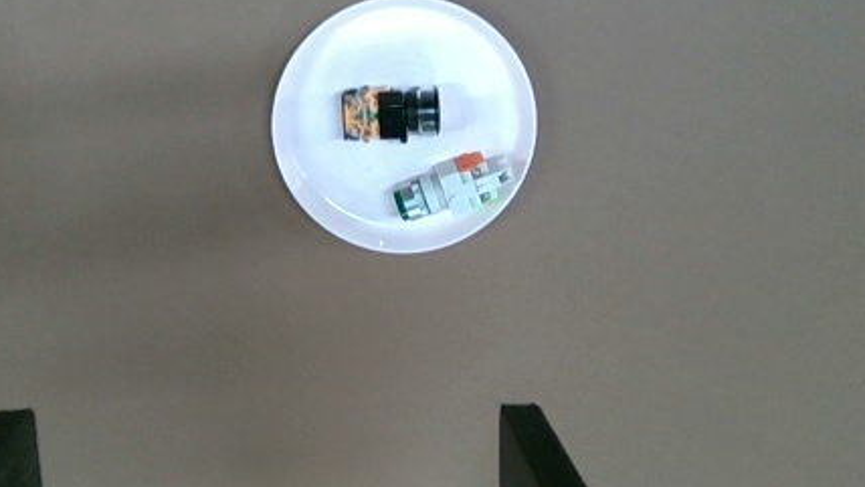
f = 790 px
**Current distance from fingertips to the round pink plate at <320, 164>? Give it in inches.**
16.1 in

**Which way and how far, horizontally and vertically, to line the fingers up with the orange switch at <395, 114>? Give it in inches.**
2.6 in right / 1.2 in up

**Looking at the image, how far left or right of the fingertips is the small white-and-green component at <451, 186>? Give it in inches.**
4.2 in right

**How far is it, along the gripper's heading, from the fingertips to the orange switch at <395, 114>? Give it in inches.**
14.9 in

